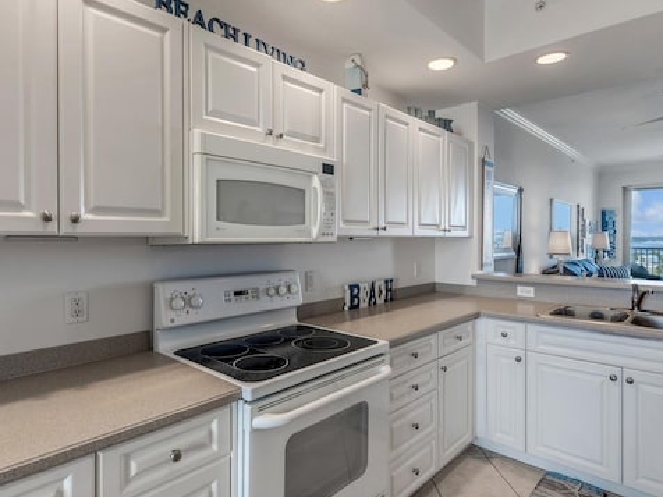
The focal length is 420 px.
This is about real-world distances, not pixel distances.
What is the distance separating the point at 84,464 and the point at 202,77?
1.25m

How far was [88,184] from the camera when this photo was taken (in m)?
1.23

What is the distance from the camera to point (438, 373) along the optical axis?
2.29m

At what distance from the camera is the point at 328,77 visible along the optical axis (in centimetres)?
247

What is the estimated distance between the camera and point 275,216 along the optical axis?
5.63 ft

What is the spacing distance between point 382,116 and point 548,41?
960 millimetres

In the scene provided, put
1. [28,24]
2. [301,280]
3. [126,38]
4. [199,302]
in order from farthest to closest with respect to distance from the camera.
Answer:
[301,280] → [199,302] → [126,38] → [28,24]

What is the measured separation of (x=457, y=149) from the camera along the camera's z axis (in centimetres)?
308

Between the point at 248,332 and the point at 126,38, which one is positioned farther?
the point at 248,332

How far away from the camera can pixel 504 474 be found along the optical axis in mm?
2457

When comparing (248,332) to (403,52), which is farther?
(403,52)

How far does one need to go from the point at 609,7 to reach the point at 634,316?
166 centimetres

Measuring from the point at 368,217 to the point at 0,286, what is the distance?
63.5 inches

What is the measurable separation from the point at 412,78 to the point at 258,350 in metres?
2.04

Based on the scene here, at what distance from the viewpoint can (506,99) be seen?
125 inches

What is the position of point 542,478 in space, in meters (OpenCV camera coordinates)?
(1.18, 1.29, 2.41)

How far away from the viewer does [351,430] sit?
1.65m

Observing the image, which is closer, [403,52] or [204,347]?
[204,347]

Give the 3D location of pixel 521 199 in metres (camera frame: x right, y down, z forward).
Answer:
(2.08, -0.54, 4.63)

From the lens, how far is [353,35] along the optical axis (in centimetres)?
216

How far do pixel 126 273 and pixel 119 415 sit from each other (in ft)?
2.21

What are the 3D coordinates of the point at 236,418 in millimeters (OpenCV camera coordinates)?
(-293, 519, 1290)

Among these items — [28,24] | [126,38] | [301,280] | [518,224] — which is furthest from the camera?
[518,224]
